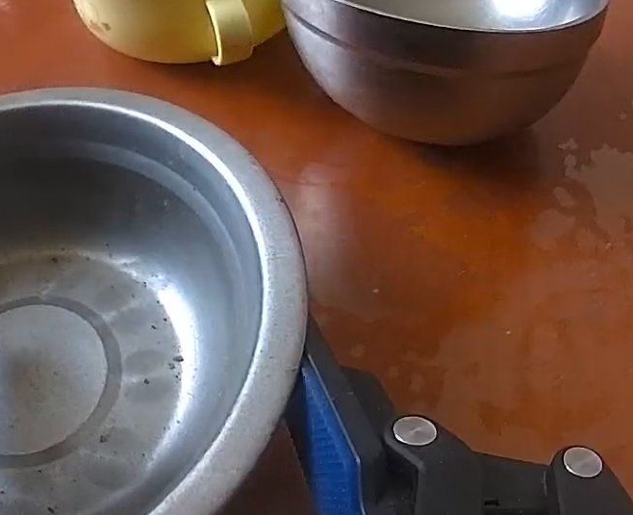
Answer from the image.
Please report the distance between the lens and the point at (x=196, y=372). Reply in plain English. The camera sees the point at (x=196, y=372) at a depth of 14.7 centimetres.
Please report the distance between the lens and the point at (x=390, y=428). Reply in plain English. The camera sees the point at (x=390, y=428) at a depth of 9.1 centimetres.
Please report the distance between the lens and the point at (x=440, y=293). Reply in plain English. The camera sees the point at (x=440, y=293) at a depth of 17.1 centimetres.
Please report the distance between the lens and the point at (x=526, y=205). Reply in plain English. The camera sees the point at (x=526, y=205) at a depth of 19.1 centimetres.
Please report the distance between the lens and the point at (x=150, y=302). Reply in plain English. The camera sees the point at (x=150, y=302) at a depth of 16.0 centimetres.
